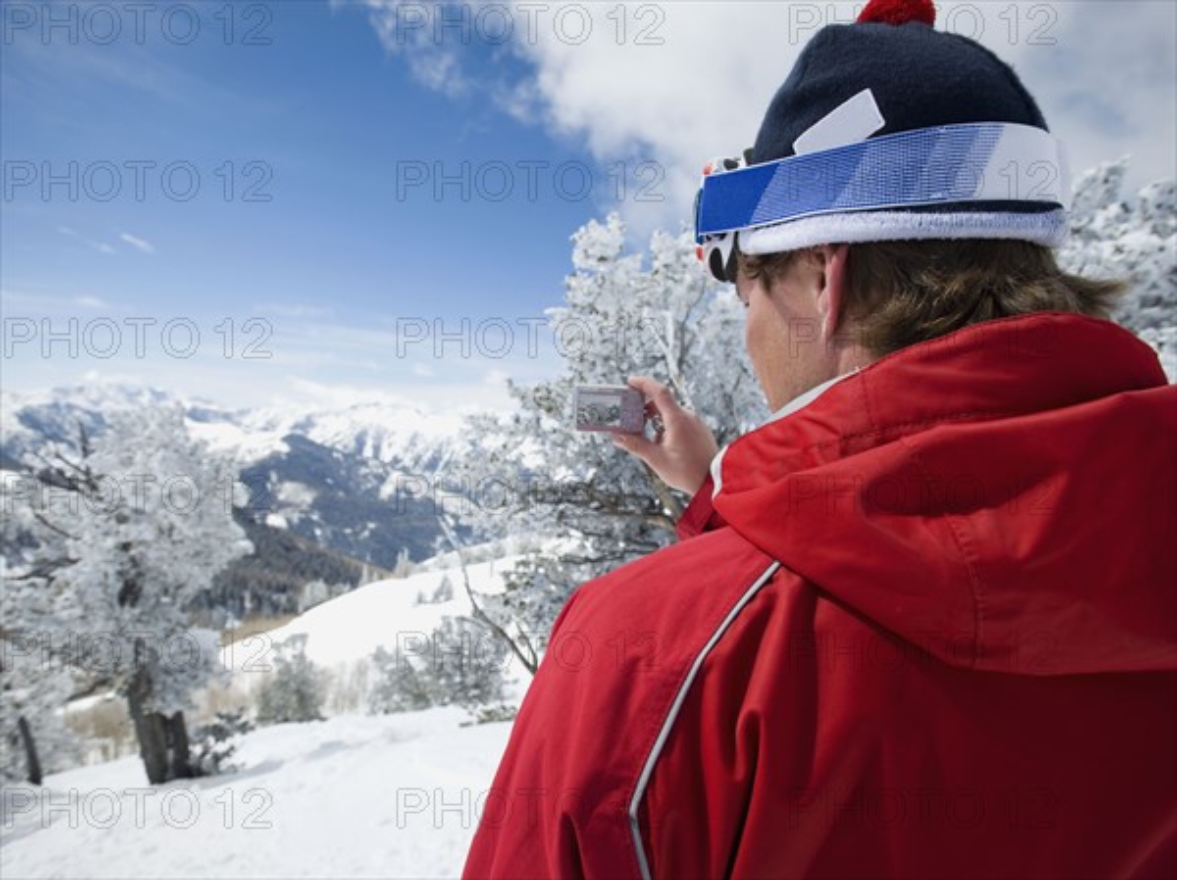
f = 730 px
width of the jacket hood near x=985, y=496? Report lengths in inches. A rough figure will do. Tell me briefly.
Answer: The jacket hood near x=985, y=496 is approximately 12 in in width.
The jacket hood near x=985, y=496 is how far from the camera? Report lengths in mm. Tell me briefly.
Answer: The depth of the jacket hood near x=985, y=496 is 483 mm.
